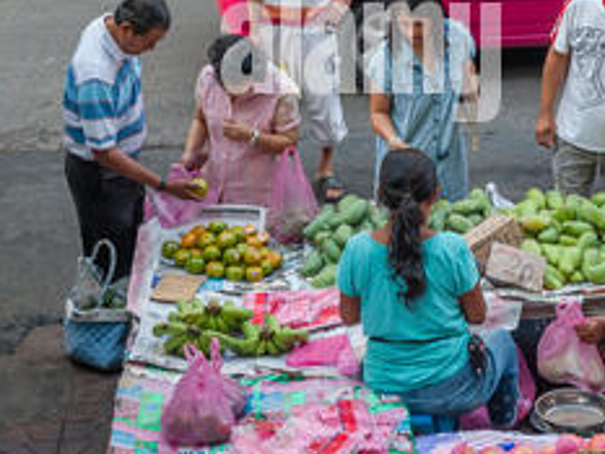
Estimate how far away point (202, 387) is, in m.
4.26
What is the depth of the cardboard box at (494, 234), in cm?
534.4
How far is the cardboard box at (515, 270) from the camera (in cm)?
514.8
